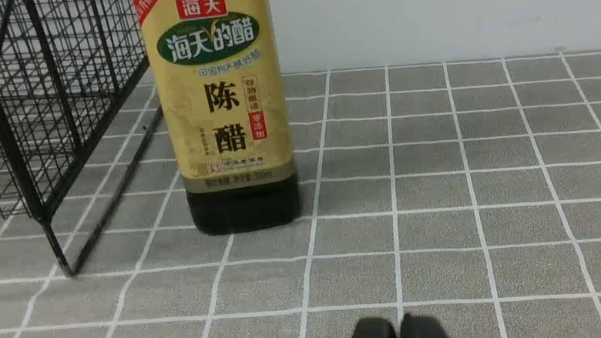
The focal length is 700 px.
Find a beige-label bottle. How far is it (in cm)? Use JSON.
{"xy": [213, 75], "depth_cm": 35.4}
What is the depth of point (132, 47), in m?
0.540
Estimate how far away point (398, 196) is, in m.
0.436
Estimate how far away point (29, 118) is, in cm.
56.6
